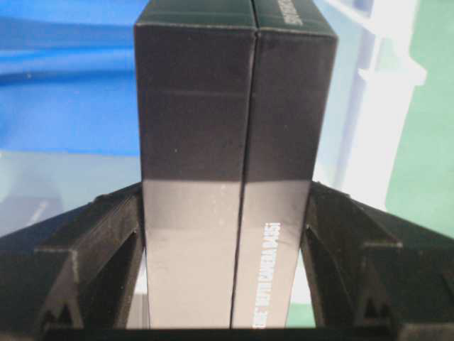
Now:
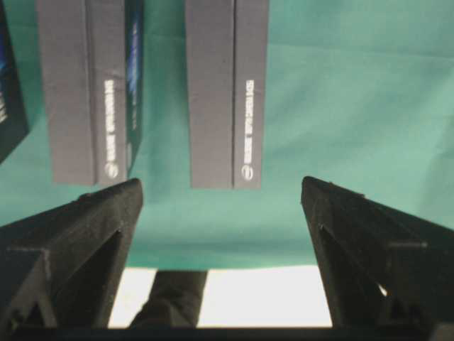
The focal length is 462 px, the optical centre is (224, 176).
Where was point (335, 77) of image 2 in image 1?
hidden
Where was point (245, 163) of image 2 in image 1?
out of view
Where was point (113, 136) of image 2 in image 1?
out of view
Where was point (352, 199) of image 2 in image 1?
on the gripper
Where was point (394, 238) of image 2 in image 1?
on the gripper
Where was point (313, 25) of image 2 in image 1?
hidden
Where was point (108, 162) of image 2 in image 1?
out of view
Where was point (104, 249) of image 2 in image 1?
on the gripper
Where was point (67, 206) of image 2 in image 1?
on the gripper
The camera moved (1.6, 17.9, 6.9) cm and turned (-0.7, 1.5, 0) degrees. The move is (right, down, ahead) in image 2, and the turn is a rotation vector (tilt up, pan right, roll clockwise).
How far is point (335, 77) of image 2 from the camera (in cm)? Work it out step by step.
Match in image 1: hidden, so can't triangulate
Estimated depth ≈ 39.0 cm
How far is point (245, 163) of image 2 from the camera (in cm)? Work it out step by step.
Match in image 1: out of view, so can't triangulate
Estimated depth ≈ 32.9 cm
